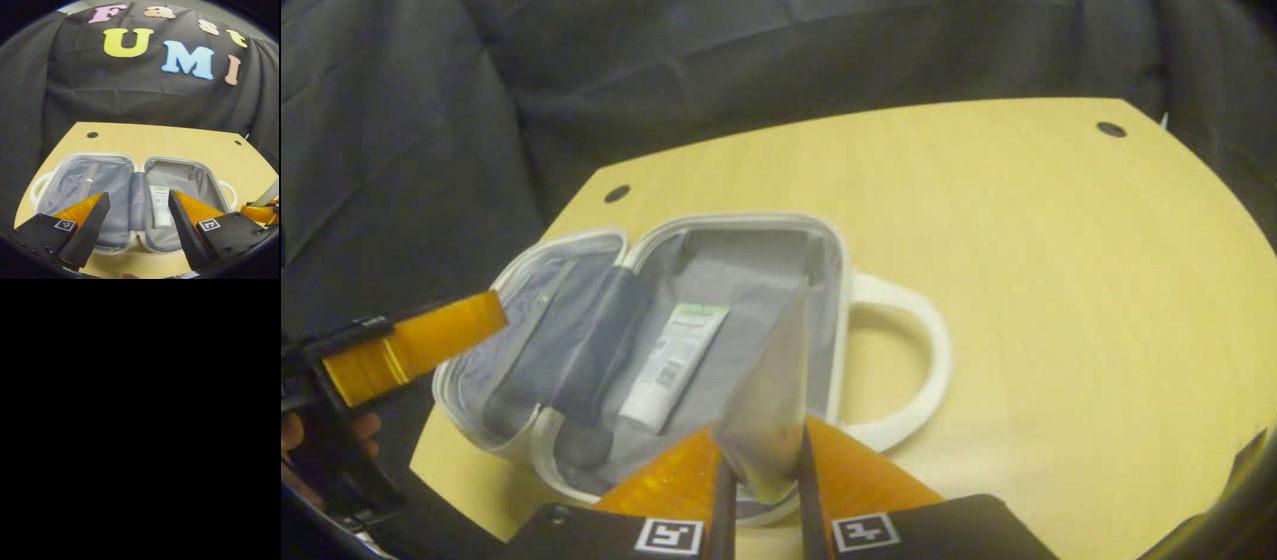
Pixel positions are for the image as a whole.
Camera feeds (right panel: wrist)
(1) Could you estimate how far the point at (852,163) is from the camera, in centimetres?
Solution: 48.3cm
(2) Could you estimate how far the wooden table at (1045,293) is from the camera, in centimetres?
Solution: 27.0cm
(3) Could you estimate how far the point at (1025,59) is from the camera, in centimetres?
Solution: 50.8cm
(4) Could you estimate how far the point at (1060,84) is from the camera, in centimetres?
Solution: 52.2cm
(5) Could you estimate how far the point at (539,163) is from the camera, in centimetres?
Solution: 83.3cm
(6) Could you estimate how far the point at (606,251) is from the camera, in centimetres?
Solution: 39.4cm
